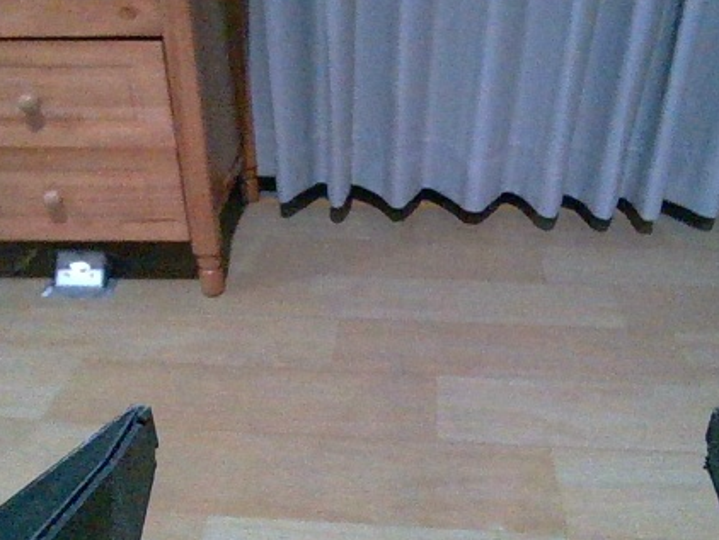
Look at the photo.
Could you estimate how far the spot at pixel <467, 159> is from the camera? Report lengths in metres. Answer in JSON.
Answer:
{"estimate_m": 1.306}
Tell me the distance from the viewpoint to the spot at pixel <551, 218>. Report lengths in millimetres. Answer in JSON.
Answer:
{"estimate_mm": 1319}
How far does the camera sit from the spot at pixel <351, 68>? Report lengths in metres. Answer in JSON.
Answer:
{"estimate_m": 1.215}
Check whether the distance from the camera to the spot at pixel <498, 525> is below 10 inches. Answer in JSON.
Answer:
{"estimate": false}
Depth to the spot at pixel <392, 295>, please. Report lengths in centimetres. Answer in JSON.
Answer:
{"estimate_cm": 112.3}
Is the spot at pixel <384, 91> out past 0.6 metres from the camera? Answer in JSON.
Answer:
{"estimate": true}
